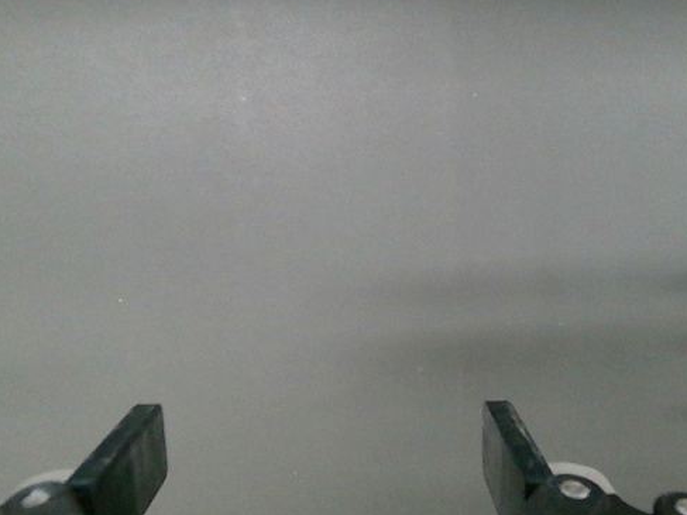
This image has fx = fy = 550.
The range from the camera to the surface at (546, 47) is 20.6 inches.
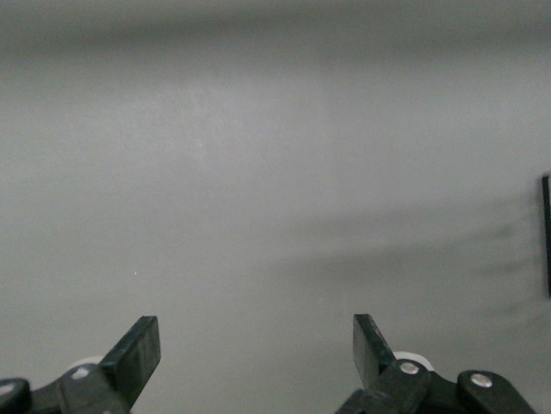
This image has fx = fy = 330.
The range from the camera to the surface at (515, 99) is 21.1 inches.
